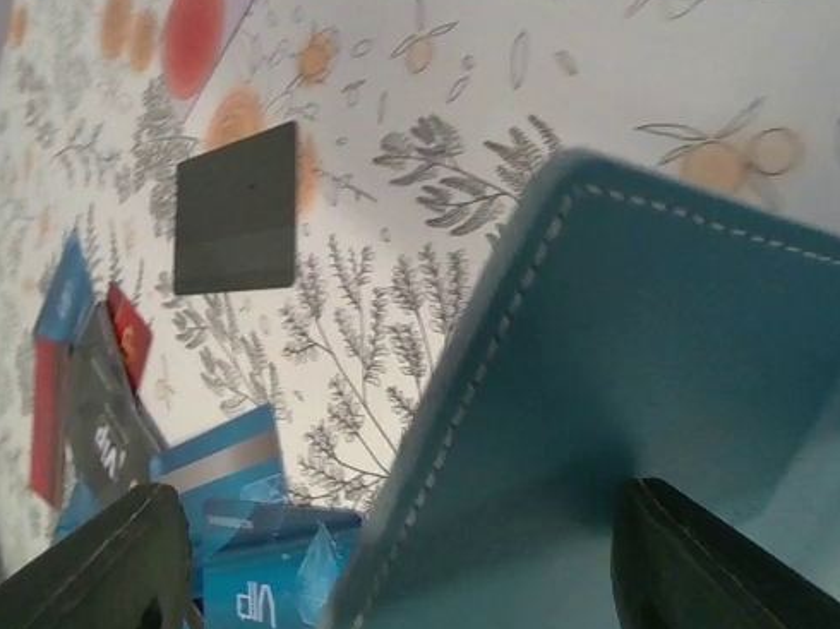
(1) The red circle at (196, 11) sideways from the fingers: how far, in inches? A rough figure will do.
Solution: 3 in to the left.
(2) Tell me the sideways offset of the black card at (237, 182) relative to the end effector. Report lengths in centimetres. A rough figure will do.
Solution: 6 cm to the left.
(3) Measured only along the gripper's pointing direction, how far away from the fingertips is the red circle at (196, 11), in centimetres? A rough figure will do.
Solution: 24 cm.
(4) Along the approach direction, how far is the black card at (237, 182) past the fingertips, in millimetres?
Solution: 175 mm.
